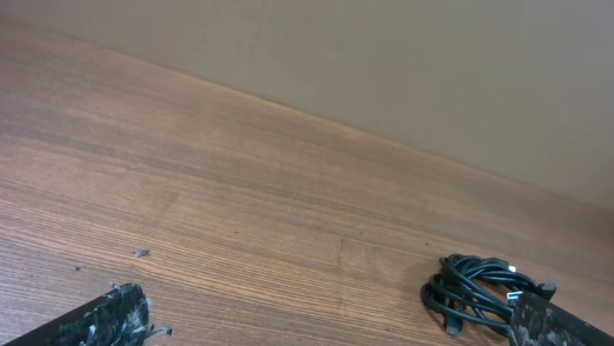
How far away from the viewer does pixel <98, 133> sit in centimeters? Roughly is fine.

41

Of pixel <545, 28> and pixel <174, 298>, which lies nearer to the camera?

pixel <174, 298>

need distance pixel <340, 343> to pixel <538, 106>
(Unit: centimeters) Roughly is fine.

52

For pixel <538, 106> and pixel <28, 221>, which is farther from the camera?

pixel <538, 106>

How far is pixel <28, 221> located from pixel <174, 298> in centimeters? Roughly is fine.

12

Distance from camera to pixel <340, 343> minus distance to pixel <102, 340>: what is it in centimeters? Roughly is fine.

20

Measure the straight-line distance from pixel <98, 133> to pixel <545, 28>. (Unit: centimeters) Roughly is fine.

60

